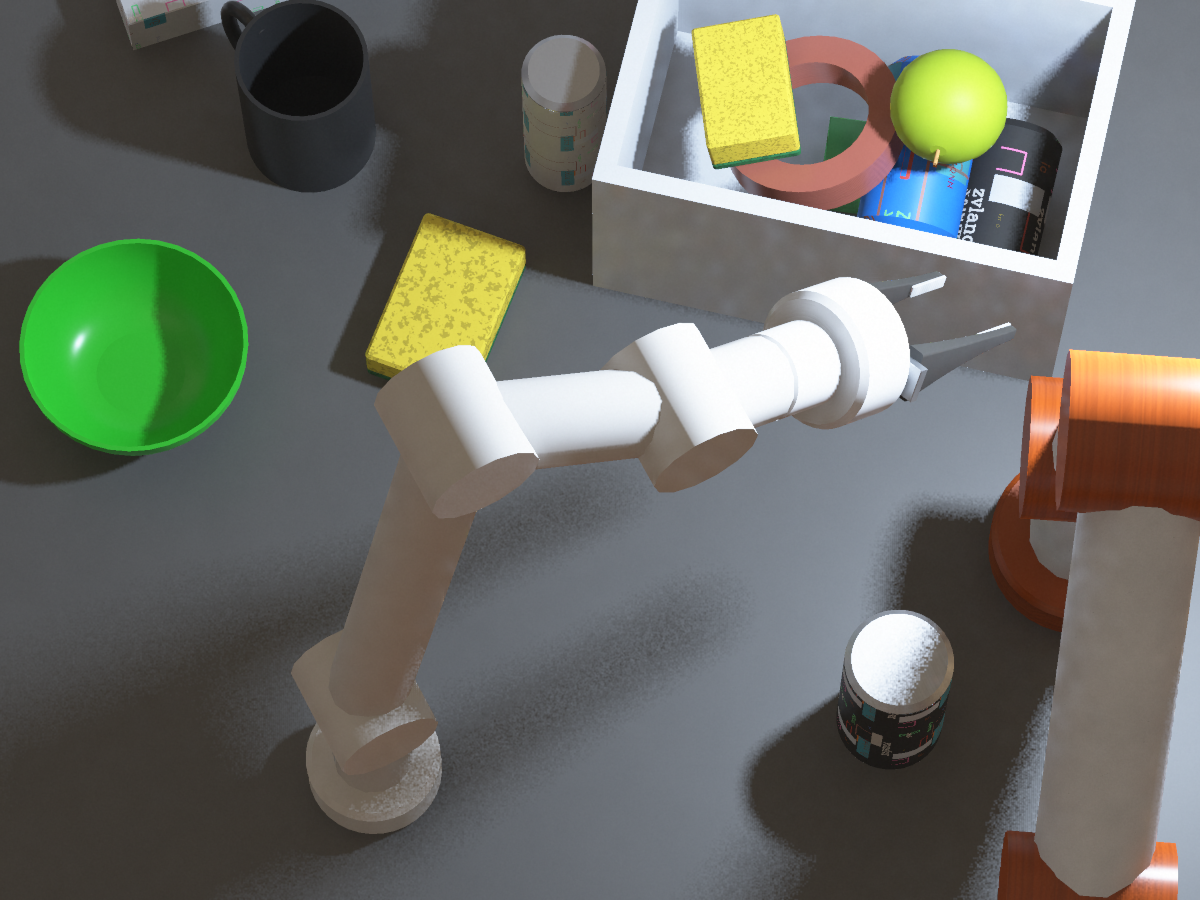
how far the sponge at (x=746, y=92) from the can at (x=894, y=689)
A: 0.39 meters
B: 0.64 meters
A
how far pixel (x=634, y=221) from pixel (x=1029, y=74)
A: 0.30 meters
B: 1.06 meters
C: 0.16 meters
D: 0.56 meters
A
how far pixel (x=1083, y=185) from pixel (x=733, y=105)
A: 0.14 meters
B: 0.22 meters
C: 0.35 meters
B
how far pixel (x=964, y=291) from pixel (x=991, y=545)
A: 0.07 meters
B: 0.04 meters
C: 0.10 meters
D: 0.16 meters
D
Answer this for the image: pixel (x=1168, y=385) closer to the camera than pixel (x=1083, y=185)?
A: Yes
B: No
A
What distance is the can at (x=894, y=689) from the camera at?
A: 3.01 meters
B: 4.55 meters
A
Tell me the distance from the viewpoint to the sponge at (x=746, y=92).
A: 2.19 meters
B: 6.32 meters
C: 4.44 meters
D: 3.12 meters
D
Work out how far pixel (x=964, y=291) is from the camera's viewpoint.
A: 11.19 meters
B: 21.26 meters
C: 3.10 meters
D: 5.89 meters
C
